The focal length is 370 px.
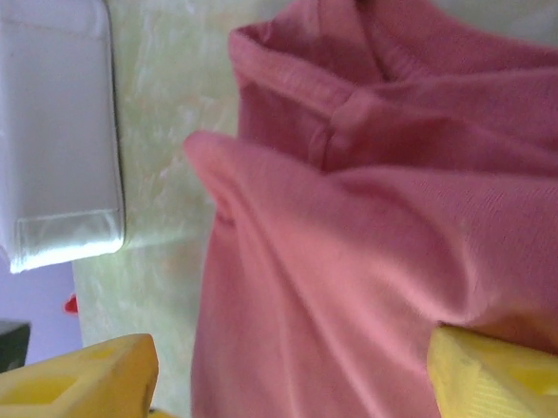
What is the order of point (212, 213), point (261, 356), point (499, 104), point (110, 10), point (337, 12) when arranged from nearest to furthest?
point (499, 104) < point (337, 12) < point (261, 356) < point (212, 213) < point (110, 10)

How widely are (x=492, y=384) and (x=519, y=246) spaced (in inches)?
1.24

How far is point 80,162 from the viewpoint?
32.6 centimetres

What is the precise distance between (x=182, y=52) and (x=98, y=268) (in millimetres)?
309

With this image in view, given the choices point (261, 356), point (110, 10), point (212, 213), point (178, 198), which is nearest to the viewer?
point (261, 356)

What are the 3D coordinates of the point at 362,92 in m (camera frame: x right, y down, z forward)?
(0.029, -0.040, 0.127)

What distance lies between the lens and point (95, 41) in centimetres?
32.4

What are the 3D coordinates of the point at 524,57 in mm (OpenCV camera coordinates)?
(68, -42, 100)

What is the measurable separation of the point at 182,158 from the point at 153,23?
0.10 metres

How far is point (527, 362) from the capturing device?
71 millimetres

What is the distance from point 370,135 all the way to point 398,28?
0.04 m

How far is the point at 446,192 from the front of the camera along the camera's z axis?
0.310 ft

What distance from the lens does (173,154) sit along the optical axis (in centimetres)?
27.0

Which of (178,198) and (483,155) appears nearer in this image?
(483,155)

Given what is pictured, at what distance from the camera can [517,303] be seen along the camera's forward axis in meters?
0.08

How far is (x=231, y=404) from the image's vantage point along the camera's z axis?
191mm

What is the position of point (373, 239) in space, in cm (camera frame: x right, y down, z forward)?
(2.6, 0.9, 10.3)

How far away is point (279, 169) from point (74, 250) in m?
0.29

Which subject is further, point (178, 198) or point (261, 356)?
point (178, 198)

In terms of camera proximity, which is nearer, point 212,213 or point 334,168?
point 334,168

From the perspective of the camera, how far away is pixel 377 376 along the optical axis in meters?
0.12

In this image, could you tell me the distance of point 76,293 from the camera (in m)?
0.55

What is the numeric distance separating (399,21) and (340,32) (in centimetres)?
2.2
